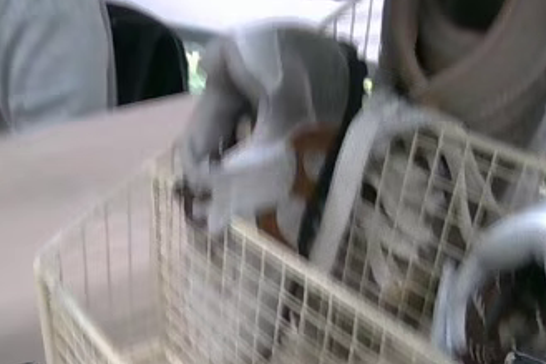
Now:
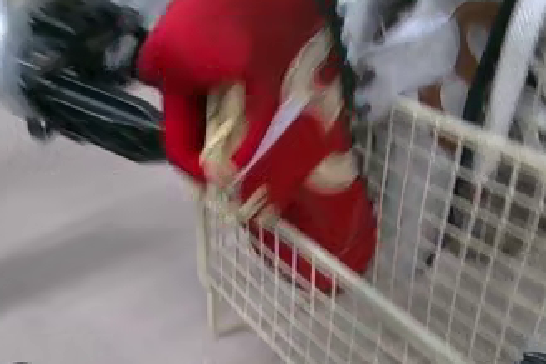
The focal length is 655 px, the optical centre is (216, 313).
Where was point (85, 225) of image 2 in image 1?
out of view
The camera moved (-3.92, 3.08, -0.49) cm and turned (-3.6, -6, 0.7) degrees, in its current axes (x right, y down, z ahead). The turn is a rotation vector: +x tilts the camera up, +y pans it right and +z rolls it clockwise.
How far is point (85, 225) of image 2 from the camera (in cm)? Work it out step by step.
Match in image 1: out of view, so can't triangulate
Depth by eye ≈ 45.4 cm
